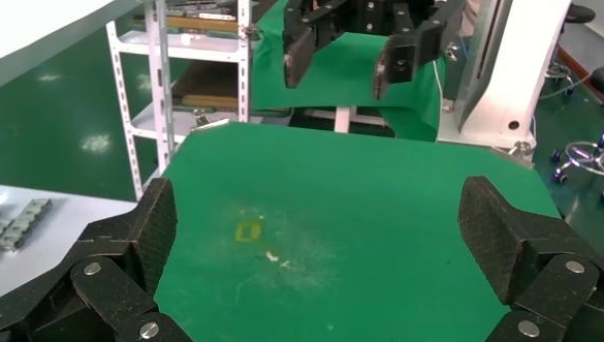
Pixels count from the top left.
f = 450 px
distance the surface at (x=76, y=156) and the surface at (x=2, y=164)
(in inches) Around 12.4 inches.
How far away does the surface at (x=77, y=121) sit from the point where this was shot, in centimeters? Around 231.7 centimeters.
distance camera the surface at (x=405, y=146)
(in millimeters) Around 790 millimeters.
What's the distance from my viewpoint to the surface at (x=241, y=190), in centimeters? Around 64.9 centimeters.
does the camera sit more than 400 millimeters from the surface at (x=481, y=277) Yes.
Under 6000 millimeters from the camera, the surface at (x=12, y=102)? Yes.
